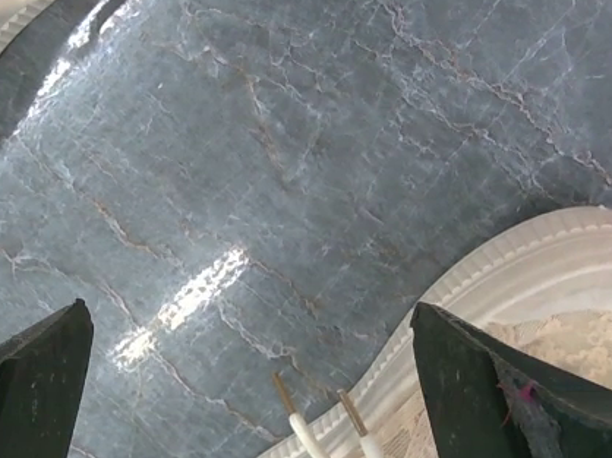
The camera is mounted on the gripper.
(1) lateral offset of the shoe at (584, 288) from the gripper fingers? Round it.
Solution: Right by 0.12 meters
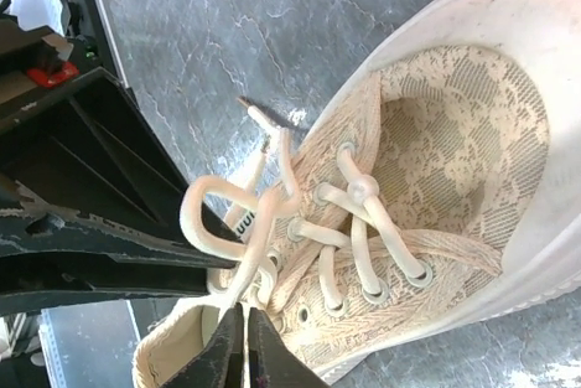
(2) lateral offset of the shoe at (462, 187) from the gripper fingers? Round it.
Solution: Right by 0.07 meters
